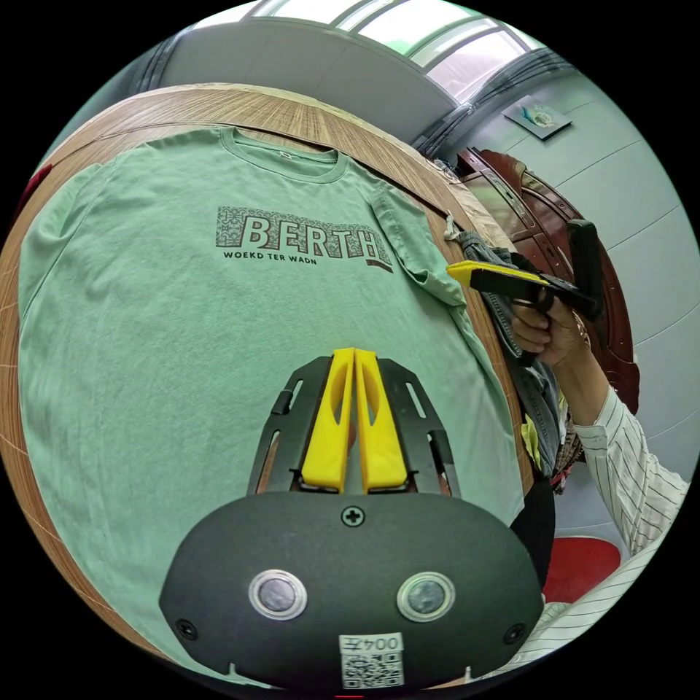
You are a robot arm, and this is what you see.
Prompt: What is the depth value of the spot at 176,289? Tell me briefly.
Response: In this image, the depth of the spot at 176,289 is roughly 0.122 m.

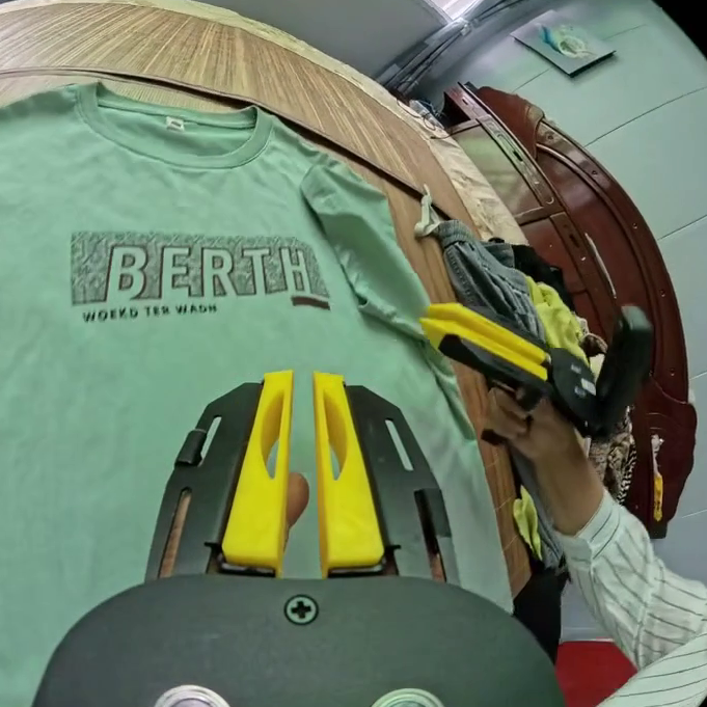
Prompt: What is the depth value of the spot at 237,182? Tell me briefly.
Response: In this image, the depth of the spot at 237,182 is roughly 0.268 m.

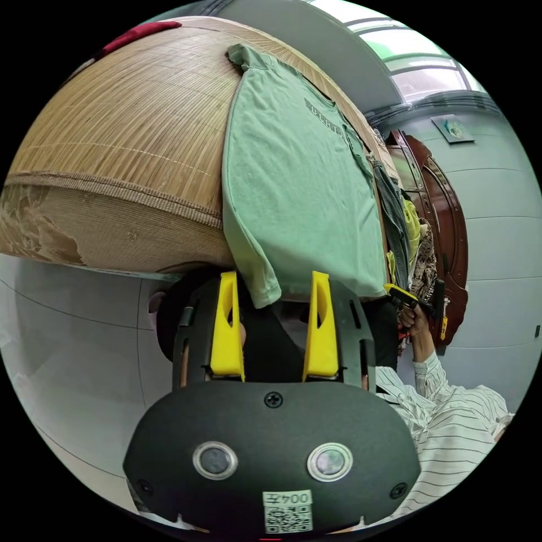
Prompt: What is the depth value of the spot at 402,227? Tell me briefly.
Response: In this image, the depth of the spot at 402,227 is roughly 0.579 m.

